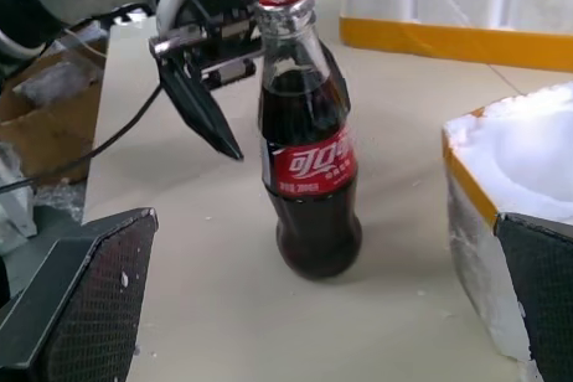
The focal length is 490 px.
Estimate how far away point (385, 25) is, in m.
0.495
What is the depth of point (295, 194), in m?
0.263
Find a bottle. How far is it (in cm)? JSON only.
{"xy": [310, 169], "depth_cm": 25.4}
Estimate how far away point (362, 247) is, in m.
0.327
